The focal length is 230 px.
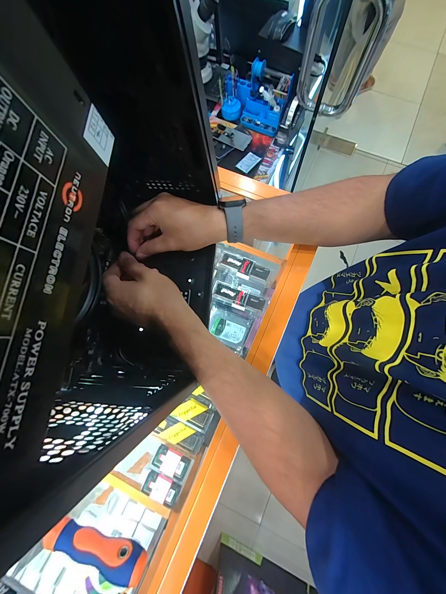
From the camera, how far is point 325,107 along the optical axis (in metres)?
0.67

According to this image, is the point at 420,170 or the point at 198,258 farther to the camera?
the point at 198,258

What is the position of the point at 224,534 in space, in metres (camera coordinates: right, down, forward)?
(0.017, 1.218, 1.288)

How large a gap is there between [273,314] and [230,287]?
278 mm

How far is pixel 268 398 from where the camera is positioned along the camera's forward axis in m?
0.26

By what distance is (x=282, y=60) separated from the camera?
27.79 inches

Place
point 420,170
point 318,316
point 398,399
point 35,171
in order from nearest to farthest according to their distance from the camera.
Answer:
point 35,171, point 398,399, point 420,170, point 318,316

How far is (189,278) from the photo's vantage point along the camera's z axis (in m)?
0.36

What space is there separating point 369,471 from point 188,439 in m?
0.46

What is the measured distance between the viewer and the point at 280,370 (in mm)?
422

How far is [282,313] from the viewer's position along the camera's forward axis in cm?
34.2

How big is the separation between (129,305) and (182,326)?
6.8cm

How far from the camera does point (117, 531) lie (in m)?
0.62

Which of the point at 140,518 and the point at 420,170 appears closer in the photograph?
the point at 420,170

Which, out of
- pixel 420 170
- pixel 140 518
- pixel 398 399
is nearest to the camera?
pixel 398 399

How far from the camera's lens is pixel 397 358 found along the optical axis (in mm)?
208

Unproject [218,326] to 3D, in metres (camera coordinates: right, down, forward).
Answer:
(-0.012, 0.096, 0.807)

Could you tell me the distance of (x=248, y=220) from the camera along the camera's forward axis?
0.30 metres

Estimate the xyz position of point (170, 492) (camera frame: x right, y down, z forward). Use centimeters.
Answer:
(-11.3, 42.8, 55.4)

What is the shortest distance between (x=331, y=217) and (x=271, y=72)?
833mm

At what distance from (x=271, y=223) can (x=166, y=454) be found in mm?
562

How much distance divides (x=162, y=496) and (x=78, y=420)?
50.5 centimetres
